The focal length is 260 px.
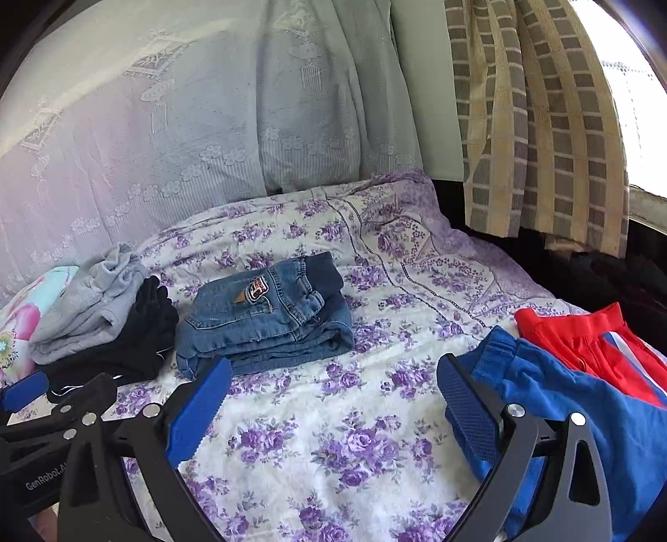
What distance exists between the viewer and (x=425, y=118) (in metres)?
0.61

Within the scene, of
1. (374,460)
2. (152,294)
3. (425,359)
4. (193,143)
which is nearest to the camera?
(374,460)

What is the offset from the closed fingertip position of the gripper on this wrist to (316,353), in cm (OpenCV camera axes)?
(-2.4, 4.7, 17.0)

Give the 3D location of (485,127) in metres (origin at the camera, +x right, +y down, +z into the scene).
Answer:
(0.263, -0.274, 0.328)

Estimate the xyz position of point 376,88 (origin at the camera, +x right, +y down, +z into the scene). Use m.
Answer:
(0.120, -0.569, 0.578)

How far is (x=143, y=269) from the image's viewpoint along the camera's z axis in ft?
1.15

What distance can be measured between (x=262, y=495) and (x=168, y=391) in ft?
0.59

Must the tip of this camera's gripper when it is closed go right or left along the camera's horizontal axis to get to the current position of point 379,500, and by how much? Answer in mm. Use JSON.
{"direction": "right", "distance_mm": 32}

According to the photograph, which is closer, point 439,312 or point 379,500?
point 379,500

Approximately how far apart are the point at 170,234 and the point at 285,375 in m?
0.45

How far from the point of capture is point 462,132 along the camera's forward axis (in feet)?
1.26

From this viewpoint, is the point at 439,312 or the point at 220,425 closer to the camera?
the point at 220,425

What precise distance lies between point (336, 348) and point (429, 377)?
11.8cm

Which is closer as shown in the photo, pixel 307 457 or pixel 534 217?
pixel 307 457

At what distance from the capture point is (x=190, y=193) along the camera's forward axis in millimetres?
499

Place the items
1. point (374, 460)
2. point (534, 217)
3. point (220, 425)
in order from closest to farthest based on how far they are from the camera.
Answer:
point (374, 460)
point (220, 425)
point (534, 217)

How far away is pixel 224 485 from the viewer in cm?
14.9

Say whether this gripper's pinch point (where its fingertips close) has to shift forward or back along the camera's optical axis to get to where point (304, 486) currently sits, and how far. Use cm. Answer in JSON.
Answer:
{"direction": "forward", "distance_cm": 2.5}

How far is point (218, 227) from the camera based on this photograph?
514mm

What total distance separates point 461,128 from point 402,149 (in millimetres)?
291

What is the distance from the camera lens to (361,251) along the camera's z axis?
519 mm

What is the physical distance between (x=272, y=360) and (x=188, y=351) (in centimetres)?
10.3

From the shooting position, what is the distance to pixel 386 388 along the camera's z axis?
24.5 centimetres

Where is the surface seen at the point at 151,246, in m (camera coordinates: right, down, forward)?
(-0.430, -0.089, 0.484)

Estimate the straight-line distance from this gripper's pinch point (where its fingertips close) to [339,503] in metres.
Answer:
0.13

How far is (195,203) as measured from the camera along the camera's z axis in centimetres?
51.3

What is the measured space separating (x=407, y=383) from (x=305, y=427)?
113 mm
